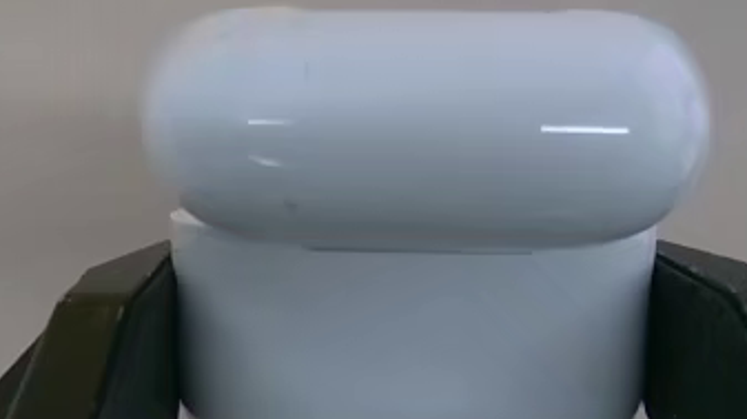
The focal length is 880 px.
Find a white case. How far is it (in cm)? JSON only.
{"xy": [420, 269], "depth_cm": 8.5}
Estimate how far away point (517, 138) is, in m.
0.074
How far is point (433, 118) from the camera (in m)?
0.074
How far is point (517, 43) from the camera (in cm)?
7.6
